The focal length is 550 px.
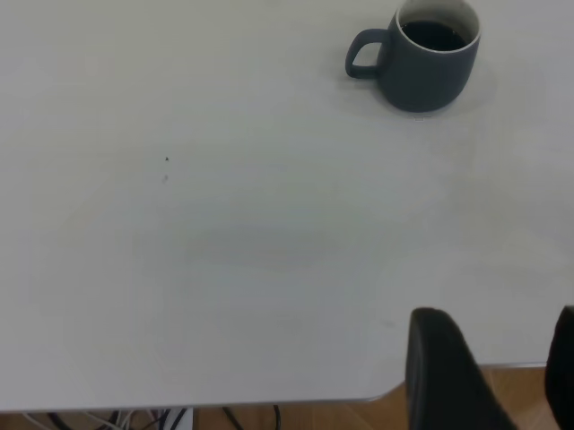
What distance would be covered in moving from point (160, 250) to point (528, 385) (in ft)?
4.35

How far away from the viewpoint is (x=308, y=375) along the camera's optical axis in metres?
0.47

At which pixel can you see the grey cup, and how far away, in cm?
(430, 67), 53.0 cm

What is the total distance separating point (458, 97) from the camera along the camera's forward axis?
23.83 inches

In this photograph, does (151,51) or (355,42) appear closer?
(355,42)

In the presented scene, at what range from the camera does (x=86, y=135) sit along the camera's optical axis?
573 millimetres

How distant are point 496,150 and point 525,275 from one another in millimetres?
139

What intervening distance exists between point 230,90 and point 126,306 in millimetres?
258

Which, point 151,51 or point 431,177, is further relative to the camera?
point 151,51

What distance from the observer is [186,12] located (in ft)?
2.13

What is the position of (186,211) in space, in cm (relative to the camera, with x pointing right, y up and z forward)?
(-10.4, 1.0, 53.8)

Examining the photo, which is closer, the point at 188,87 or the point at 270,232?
the point at 270,232

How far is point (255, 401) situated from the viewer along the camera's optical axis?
0.46 metres

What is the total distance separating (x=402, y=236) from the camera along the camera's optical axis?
53.1 cm

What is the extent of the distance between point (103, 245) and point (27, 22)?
0.31 metres

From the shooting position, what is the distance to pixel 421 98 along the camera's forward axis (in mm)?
571

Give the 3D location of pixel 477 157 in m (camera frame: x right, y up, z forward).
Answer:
(0.191, 0.067, 0.572)

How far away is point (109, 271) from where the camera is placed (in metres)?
0.51
